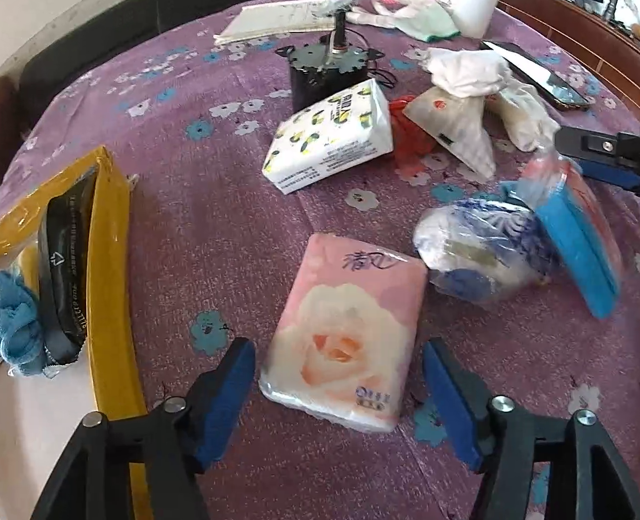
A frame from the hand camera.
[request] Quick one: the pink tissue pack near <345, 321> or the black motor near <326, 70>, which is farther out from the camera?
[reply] the black motor
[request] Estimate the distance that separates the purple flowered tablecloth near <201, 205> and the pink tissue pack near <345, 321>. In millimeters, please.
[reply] 129 mm
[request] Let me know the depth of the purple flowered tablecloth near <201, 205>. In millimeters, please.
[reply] 188 mm
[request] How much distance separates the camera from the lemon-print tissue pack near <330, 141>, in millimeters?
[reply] 150 mm
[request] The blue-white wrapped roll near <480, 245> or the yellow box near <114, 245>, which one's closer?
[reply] the blue-white wrapped roll
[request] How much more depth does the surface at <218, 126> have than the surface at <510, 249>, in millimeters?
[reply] 104 mm
